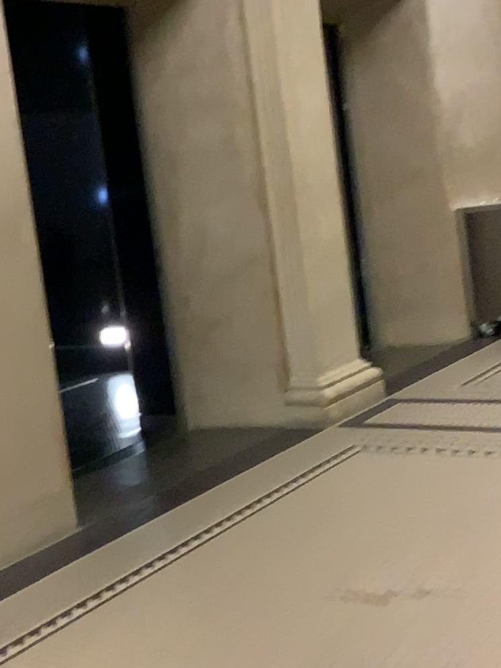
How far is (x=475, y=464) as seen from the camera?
5.01m

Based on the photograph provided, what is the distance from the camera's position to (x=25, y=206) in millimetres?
4770

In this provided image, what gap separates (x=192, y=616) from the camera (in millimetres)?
3683

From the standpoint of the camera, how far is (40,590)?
13.3ft

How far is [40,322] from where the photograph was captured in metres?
4.66

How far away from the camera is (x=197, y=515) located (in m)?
4.73

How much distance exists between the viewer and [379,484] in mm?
4870
